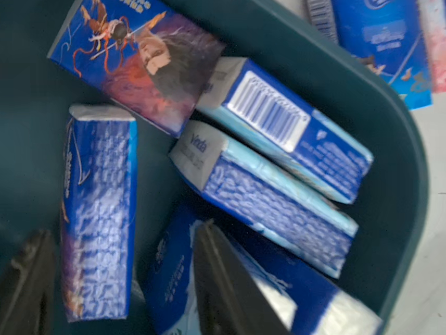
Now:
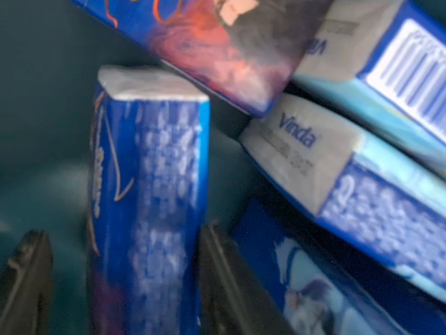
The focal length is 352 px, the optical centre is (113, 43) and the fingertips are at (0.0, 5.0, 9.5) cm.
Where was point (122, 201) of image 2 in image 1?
[83, 184]
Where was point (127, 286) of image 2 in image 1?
[85, 240]
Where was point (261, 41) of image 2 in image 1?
[173, 85]
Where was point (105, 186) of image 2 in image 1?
[72, 176]
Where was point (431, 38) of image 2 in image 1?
[262, 81]
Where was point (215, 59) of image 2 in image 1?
[145, 97]
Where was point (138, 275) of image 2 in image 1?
[92, 234]
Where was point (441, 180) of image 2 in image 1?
[278, 167]
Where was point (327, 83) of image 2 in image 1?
[208, 109]
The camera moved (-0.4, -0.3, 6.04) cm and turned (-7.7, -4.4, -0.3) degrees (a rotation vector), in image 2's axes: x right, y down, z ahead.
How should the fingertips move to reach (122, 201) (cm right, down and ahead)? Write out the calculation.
In image 1: (83, 184)
Lens distortion: small
With the camera's turn undone = (83, 184) rotated by (7.7, 4.4, 0.3) degrees = (110, 131)
Shift in y = 131 - 201 = -70 px
Pixels from centre = 131 - 43 = 88 px
Depth = (focal length × move down - pixels from centre × move ahead) / shift = (352 × (-0.3) - 88 × 6.04) / (-70) = (-105.6 - 531.52) / (-70) = -637.12 / (-70) = 9.1 cm
Right of the camera ≈ 0.2 cm
Down from the camera ≈ 3.8 cm
From the fingertips = (right, down, depth) - fingertips = (0.2, 3.8, 9.1) - (0.0, 5.0, 9.5) = (0.2, -1.2, -0.4) cm
Between the fingers? maybe
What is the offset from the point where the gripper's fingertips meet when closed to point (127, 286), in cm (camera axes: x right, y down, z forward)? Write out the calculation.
In image 1: (85, 240)
Lens distortion: small
With the camera's turn undone = (85, 240) rotated by (7.7, 4.4, 0.3) degrees = (112, 181)
Shift in y = 181 - 286 = -105 px
Pixels from centre = 181 - 43 = 138 px
Depth = (focal length × move down - pixels from centre × move ahead) / shift = (352 × (-0.3) - 138 × 6.04) / (-105) = (-105.6 - 833.52) / (-105) = -939.12 / (-105) = 8.9 cm
Right of the camera ≈ 0.3 cm
Down from the camera ≈ 5.8 cm
From the fingertips = (right, down, depth) - fingertips = (0.3, 5.8, 8.9) - (0.0, 5.0, 9.5) = (0.3, 0.8, -0.6) cm
Between the fingers? yes
